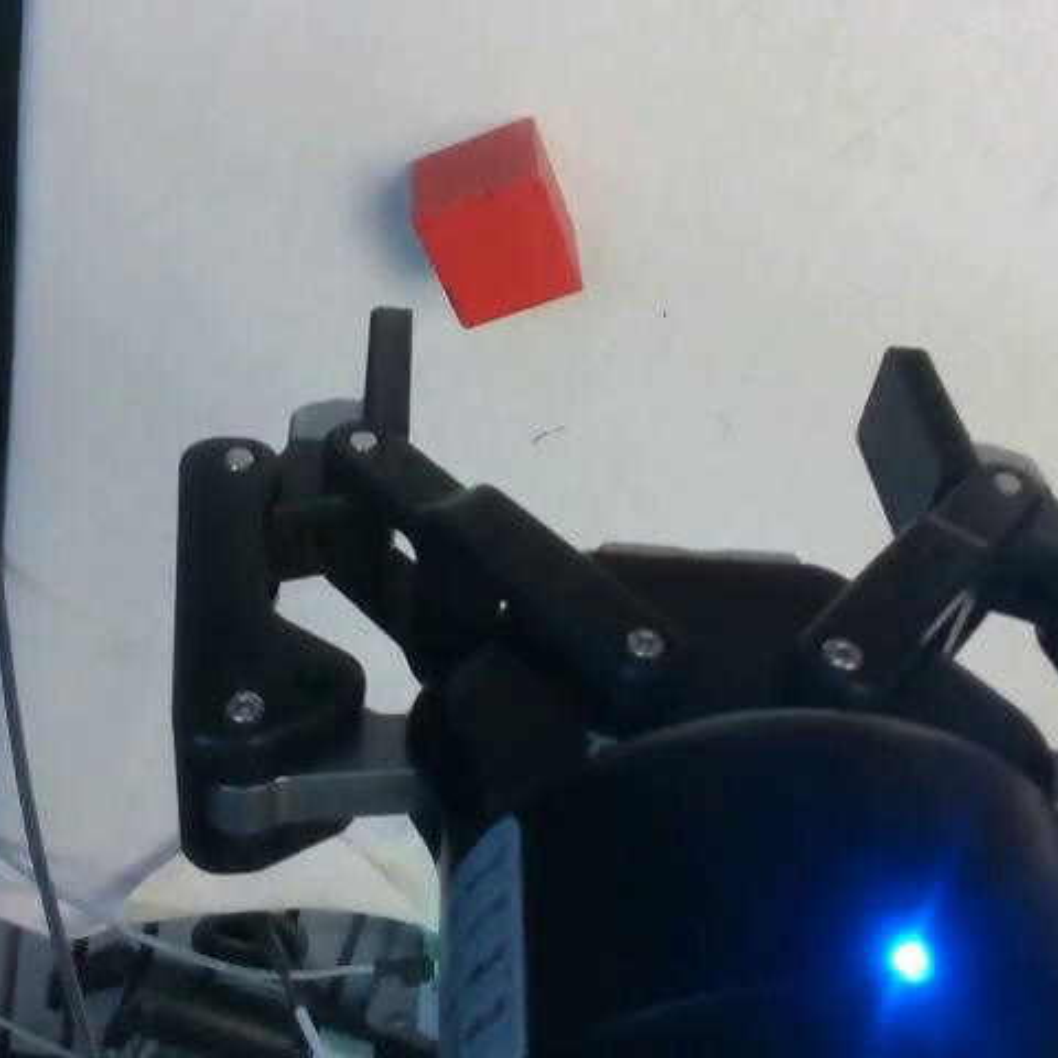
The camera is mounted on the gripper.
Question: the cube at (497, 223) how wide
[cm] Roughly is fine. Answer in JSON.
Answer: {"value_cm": 5}

